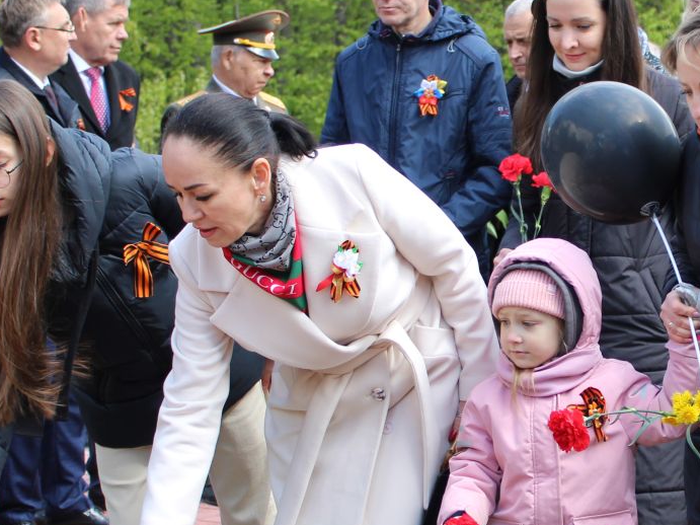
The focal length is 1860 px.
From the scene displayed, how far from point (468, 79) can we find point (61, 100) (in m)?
1.85

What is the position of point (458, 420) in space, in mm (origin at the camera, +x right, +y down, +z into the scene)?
(263, 384, 4539)

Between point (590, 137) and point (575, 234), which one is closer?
point (590, 137)

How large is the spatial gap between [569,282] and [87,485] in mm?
4712

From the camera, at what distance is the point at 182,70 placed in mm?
18965

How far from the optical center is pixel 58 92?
790cm

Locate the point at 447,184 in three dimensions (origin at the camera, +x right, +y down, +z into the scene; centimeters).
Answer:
(36, -29, 696)

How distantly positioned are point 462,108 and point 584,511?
9.64 feet

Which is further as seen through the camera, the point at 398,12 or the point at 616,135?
the point at 398,12

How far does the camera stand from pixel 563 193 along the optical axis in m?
4.28

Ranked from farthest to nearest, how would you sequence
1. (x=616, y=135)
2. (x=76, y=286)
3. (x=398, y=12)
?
(x=398, y=12)
(x=76, y=286)
(x=616, y=135)

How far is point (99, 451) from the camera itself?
5335 mm

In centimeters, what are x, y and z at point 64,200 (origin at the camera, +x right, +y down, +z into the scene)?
(-71, -15, 482)

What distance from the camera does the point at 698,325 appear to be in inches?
158

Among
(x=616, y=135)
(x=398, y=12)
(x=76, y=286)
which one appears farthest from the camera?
(x=398, y=12)

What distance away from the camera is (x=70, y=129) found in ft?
16.5

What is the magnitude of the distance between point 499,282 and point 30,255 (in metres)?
1.17

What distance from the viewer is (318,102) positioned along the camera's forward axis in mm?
21875

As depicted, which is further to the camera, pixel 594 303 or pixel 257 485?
pixel 257 485

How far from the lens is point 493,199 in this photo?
21.9ft

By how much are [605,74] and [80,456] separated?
383 cm

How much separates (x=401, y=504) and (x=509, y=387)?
414mm

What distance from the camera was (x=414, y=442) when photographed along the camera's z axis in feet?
14.8
